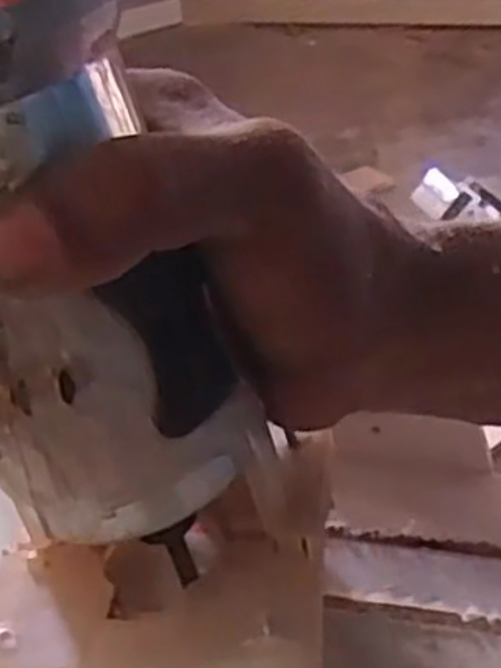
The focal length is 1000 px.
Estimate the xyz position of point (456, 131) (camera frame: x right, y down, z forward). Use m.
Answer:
(0.526, -0.525, 2.612)

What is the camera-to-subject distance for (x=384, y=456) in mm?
331

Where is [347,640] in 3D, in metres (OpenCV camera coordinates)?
(0.025, 0.081, 0.273)

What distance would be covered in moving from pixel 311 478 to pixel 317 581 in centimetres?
3.8

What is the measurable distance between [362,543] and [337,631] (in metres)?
0.03

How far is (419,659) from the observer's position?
0.27m

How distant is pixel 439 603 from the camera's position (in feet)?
0.93

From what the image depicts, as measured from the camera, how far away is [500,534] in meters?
0.30

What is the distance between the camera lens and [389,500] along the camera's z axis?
1.032ft

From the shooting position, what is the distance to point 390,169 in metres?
2.48

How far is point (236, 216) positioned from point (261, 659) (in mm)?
106

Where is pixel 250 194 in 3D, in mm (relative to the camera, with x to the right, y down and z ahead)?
(0, -29, 206)

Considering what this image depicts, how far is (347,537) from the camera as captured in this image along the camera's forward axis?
0.986 ft

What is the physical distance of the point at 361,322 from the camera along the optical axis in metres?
0.24

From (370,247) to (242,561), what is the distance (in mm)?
91

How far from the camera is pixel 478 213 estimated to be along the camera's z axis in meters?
1.98

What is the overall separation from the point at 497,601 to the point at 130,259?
0.15 m
